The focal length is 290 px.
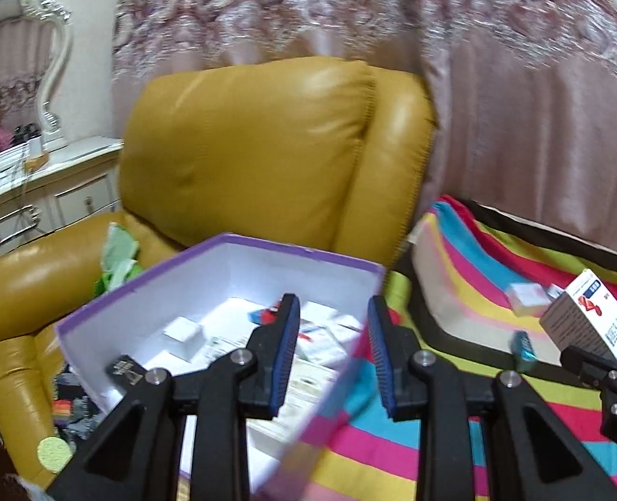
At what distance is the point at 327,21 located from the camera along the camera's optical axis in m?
0.535

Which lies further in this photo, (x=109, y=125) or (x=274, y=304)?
(x=109, y=125)

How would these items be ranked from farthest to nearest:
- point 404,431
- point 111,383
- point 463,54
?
point 463,54, point 404,431, point 111,383

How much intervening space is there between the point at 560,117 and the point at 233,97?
582mm

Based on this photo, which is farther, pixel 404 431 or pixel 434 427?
pixel 404 431

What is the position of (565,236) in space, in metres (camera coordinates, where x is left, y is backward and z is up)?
(-0.556, -0.446, 0.019)

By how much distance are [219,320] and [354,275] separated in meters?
0.208

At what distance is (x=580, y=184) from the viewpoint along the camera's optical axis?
383 millimetres

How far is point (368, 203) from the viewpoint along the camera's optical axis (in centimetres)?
40.8

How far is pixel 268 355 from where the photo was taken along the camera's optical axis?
0.086 m

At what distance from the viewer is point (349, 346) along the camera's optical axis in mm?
307

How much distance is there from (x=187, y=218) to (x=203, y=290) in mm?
162

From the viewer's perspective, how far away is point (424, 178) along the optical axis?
45.7cm

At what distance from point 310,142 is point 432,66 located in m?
0.244

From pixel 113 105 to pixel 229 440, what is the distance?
141.4 cm

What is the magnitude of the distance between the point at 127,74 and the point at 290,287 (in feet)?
3.616

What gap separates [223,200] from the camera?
42.4 cm

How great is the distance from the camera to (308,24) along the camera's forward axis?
0.550 metres

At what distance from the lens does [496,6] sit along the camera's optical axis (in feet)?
1.000

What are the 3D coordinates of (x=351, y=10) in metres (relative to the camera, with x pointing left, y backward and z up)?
(-0.084, -0.478, 0.535)

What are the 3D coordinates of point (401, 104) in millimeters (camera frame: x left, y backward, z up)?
(-146, -403, 232)

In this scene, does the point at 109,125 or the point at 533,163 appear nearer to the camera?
the point at 533,163

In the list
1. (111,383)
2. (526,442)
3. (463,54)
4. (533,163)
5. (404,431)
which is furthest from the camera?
(533,163)
